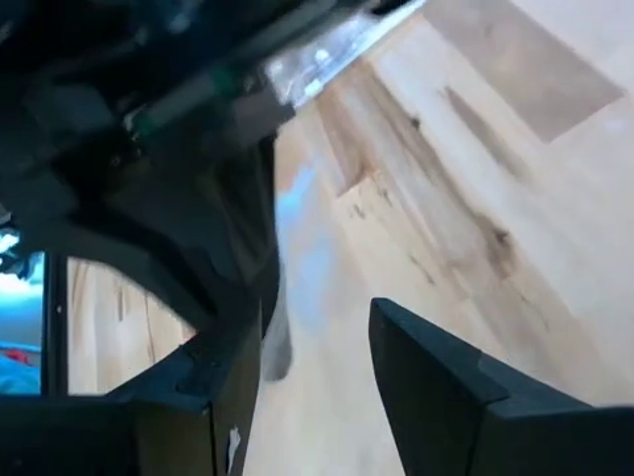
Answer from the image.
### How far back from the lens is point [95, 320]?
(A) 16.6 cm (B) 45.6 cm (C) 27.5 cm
B

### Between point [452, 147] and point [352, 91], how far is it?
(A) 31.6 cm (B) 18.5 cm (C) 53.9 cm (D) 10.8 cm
D

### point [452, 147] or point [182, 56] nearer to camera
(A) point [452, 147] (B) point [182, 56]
B

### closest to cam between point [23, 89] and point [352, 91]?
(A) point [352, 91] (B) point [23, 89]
B

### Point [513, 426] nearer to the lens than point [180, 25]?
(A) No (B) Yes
B

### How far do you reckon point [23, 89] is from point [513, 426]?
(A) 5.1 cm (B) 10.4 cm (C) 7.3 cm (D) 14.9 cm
B

